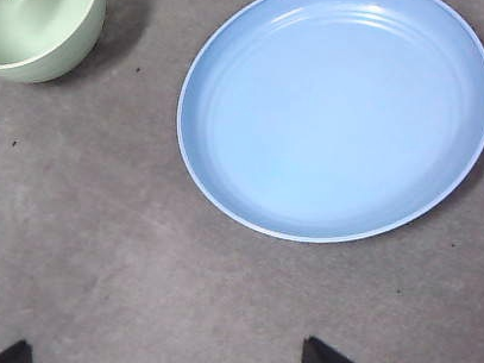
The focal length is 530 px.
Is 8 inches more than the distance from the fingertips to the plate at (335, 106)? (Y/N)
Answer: N
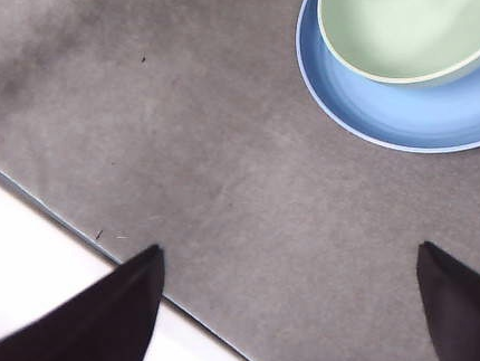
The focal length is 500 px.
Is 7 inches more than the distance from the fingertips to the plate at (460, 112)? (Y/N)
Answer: N
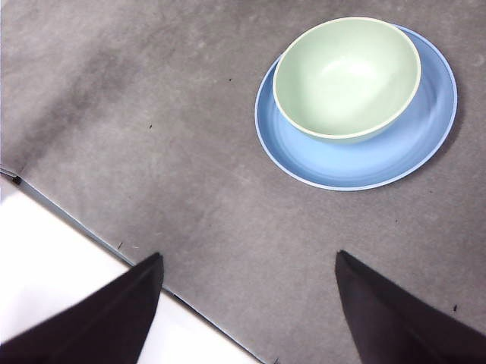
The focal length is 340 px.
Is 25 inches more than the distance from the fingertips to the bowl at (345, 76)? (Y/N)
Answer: Y
